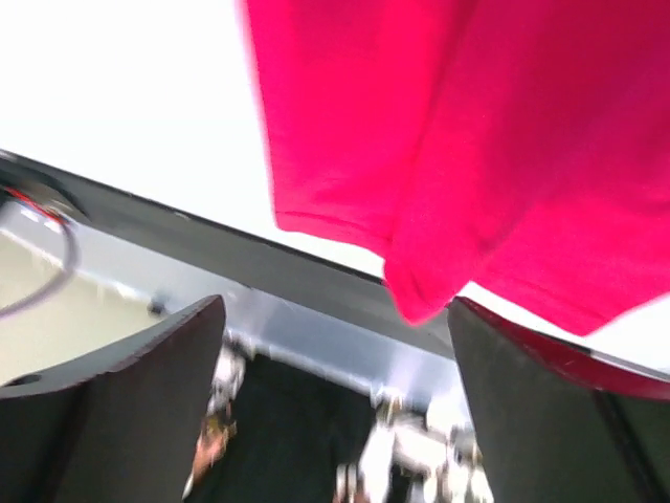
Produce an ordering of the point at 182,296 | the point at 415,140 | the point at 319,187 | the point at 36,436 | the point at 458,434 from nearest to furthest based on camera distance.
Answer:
the point at 36,436 → the point at 415,140 → the point at 319,187 → the point at 182,296 → the point at 458,434

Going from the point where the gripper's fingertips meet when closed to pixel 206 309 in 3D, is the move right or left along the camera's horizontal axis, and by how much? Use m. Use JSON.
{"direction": "left", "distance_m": 0.041}

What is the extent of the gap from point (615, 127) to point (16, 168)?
456mm

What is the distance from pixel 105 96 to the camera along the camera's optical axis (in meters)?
0.220

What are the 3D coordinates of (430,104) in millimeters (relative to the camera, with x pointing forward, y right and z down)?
(135, 30, -50)

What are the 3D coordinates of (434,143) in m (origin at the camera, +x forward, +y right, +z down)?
(0.143, 0.033, -0.039)

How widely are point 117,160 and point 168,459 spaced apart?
0.806 feet

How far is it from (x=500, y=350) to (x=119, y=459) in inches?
3.51

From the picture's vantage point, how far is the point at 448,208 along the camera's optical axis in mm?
169

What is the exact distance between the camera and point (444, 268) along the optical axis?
0.195 metres

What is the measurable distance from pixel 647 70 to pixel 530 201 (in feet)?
0.187

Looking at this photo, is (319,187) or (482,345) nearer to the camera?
(482,345)

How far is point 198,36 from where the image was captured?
15.8cm

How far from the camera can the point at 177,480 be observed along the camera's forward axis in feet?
0.353

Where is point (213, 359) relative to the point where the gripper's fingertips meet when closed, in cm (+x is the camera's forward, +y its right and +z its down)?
(-1.3, -4.1, 1.8)

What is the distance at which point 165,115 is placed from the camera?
215 mm

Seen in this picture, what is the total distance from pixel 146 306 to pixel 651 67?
914mm

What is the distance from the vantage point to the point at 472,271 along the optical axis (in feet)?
0.615

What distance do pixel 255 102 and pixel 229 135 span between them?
36 millimetres

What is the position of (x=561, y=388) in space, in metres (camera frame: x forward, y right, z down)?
(0.075, 0.041, 0.025)

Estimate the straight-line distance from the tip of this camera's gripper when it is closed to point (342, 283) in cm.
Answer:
17.8

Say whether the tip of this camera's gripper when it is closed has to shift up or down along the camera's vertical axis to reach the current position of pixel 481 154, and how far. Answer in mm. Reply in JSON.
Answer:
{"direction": "up", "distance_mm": 52}

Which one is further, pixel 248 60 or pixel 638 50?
pixel 248 60

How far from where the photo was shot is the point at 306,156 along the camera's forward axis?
185mm

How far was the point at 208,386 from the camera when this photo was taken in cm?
13.1

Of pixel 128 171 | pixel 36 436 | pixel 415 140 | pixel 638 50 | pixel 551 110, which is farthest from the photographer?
pixel 128 171

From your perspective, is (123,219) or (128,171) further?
(123,219)
